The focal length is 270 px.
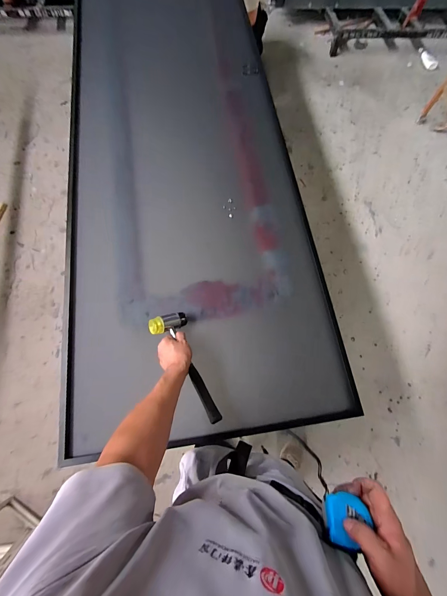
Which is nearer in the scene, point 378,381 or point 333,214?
point 378,381

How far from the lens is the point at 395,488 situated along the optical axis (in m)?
1.356

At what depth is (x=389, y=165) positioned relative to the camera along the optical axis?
6.741ft

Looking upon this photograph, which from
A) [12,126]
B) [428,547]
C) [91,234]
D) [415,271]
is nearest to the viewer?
[91,234]

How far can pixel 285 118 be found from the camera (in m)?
2.169

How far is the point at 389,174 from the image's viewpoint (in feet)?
6.617

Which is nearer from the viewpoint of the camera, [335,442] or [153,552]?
[153,552]

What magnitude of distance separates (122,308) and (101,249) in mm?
201

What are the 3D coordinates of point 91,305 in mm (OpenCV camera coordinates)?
(-375, 23, 775)

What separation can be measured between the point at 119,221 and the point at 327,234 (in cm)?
140.6

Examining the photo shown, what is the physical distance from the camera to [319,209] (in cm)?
190.0

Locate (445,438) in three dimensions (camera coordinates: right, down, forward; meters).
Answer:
(1.142, 0.724, 1.397)

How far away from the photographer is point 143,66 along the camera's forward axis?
3.659ft

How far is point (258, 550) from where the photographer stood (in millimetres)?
280

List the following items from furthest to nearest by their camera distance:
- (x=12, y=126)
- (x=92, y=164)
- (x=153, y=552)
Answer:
(x=12, y=126), (x=92, y=164), (x=153, y=552)

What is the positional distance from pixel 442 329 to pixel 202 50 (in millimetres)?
1864

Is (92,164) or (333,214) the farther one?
(333,214)

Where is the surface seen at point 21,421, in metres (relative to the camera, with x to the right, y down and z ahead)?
(-1.069, 0.656, 1.438)

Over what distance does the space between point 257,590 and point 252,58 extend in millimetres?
1522

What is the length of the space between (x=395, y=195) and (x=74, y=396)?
2248 mm

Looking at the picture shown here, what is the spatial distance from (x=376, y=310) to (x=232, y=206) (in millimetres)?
1208

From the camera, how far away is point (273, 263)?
834 millimetres

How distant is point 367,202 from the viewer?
1.899 metres
